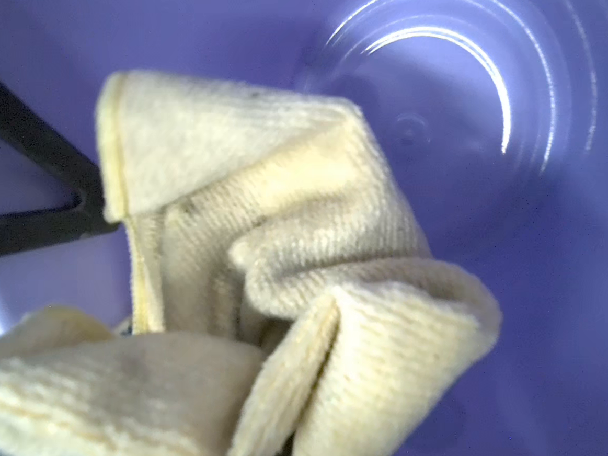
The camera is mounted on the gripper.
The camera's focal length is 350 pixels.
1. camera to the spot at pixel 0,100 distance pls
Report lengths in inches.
3.3 inches
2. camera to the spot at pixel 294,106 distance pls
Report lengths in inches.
3.3 inches
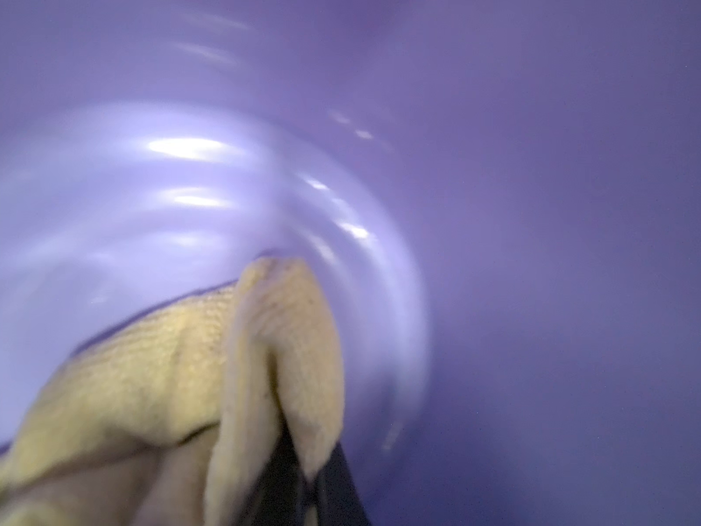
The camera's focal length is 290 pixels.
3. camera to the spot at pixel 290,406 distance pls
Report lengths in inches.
2.9 inches
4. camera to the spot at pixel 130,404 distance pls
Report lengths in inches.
3.0 inches
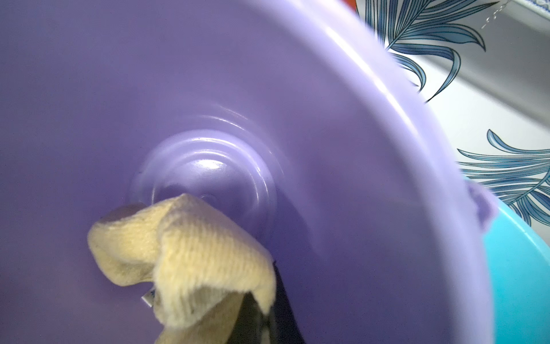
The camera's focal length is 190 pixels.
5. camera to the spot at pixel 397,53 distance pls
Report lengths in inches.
13.3 inches
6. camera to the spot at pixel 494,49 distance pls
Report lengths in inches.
11.0 inches
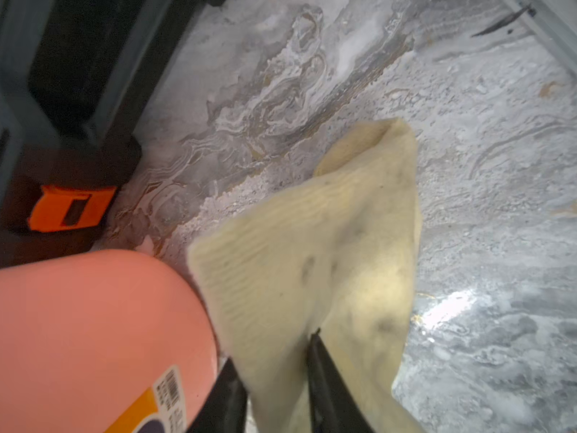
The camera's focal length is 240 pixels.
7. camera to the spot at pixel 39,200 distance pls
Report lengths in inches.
6.2 inches
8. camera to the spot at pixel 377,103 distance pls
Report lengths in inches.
6.1 inches
